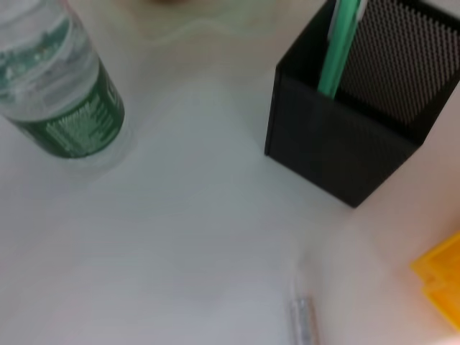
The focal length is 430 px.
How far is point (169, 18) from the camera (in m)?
0.337
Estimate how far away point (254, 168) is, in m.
0.294
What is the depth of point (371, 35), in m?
0.238
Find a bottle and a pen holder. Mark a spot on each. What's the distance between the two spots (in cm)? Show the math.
Bottle: at (61, 86), depth: about 20.8 cm
Pen holder: at (359, 122), depth: about 19.2 cm
Offset in the image plane: about 13.8 cm
Depth offset = 20.8 - 19.2 = 1.6 cm
Distance = sqrt(offset in the image plane^2 + depth offset^2) = sqrt(13.8^2 + 1.6^2) = 13.9 cm
